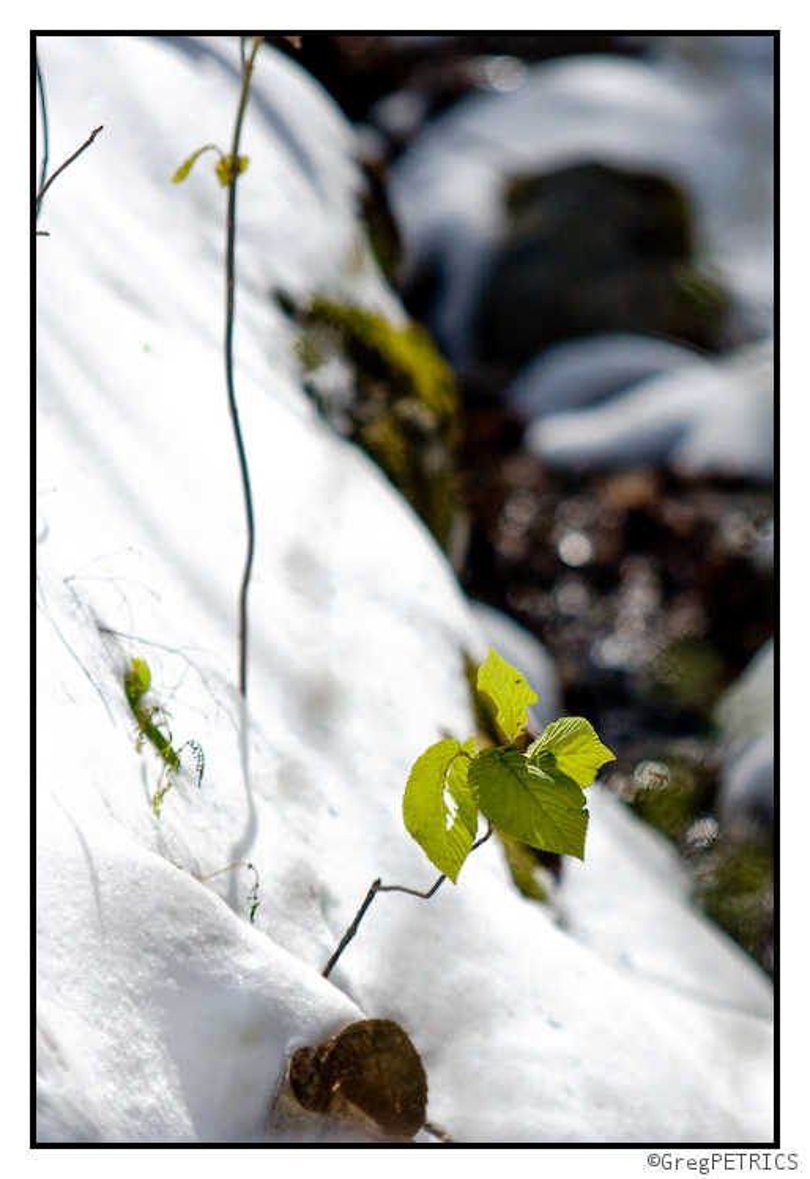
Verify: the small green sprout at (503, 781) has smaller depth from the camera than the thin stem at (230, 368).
Yes
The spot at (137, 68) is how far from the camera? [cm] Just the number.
90.9
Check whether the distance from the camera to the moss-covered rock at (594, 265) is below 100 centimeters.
No
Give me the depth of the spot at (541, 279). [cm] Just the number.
160.4
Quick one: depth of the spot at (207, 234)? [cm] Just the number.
89.5
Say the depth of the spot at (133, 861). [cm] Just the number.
49.7
